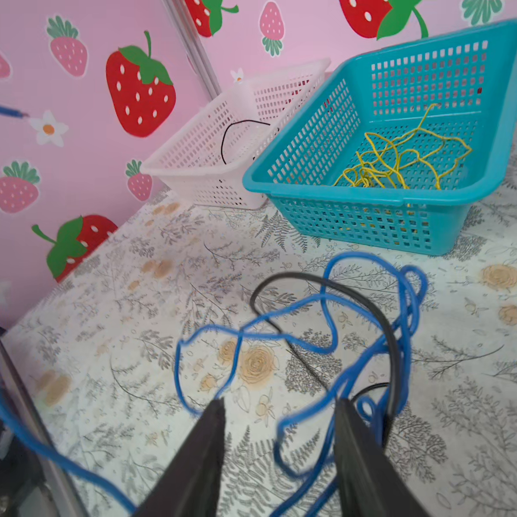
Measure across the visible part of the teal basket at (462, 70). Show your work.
Real size ≈ 35.5 cm
Edge pixels: (326, 237), (498, 22)
Size in the image = √((498 - 326)² + (237 - 22)²) = 275 px
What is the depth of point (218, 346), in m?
0.338
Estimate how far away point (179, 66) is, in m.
0.762
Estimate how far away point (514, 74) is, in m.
0.294
